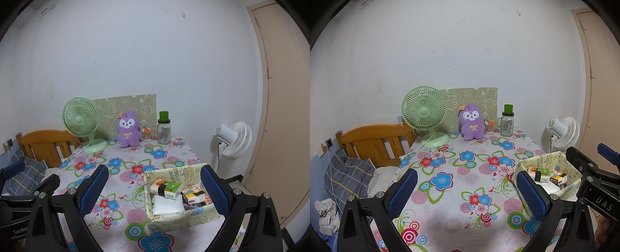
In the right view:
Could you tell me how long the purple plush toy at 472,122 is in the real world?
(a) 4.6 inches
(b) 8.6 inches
(b) 8.6 inches

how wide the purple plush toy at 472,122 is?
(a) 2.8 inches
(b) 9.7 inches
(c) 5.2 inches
(c) 5.2 inches

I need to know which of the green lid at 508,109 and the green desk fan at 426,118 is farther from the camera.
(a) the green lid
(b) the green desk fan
(a) the green lid

